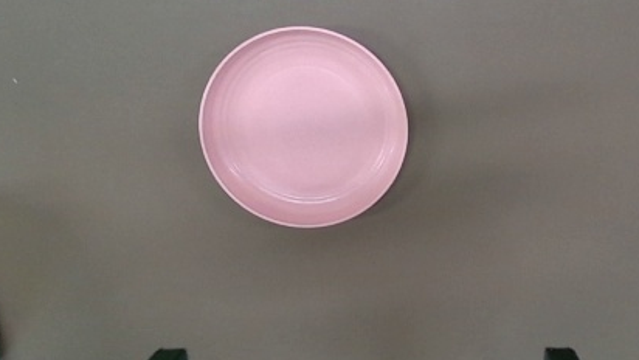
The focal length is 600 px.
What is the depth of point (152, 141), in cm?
59.7
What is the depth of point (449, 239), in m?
0.634
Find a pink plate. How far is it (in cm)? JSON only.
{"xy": [303, 123], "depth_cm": 59.6}
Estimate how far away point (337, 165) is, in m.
0.607
